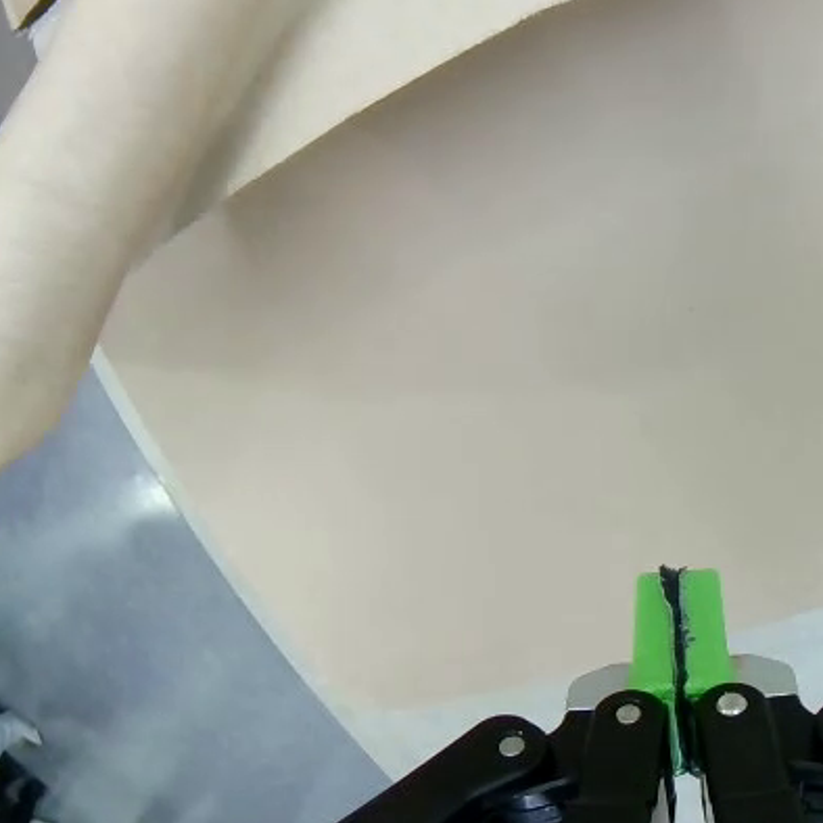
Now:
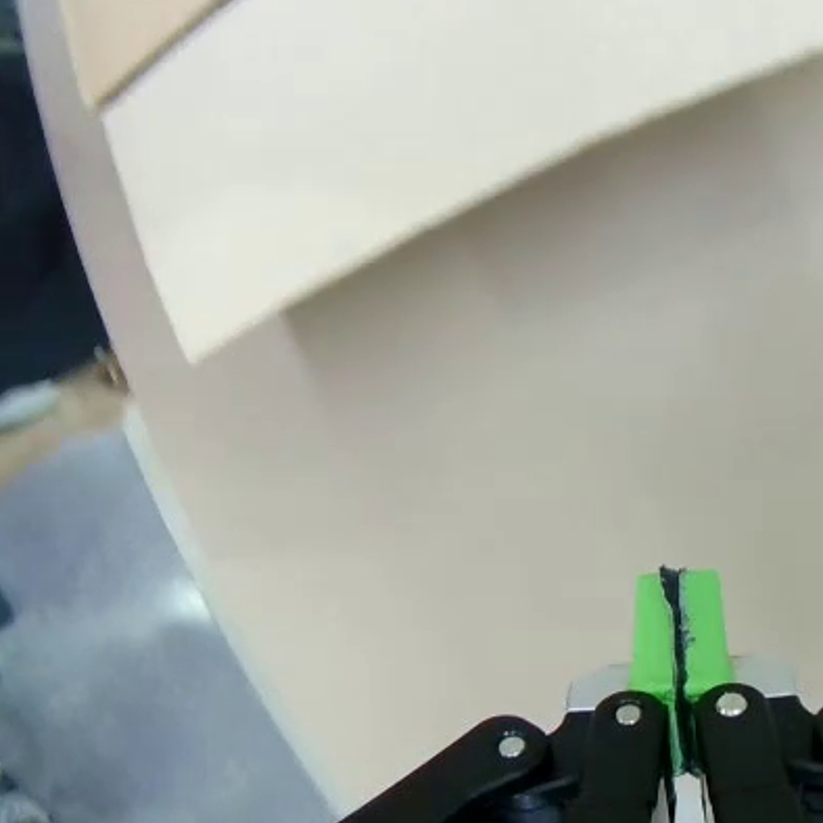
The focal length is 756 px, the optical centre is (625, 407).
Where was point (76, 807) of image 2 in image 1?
[64, 719]
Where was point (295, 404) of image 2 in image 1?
[242, 300]
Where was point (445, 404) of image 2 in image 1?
[394, 289]
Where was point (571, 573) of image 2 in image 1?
[530, 451]
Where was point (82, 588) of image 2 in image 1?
[47, 497]
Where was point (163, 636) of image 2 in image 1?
[131, 535]
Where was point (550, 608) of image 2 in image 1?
[511, 488]
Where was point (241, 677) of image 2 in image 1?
[210, 568]
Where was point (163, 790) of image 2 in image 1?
[146, 691]
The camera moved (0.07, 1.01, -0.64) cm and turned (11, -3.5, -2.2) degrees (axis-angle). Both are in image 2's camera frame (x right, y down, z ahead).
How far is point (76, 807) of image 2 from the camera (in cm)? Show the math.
In image 1: (64, 719)
Lens distortion: too large to triangulate
Depth ≈ 203.6 cm
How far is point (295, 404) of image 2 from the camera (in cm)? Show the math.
In image 1: (242, 300)
Lens distortion: too large to triangulate
Depth ≈ 40.8 cm
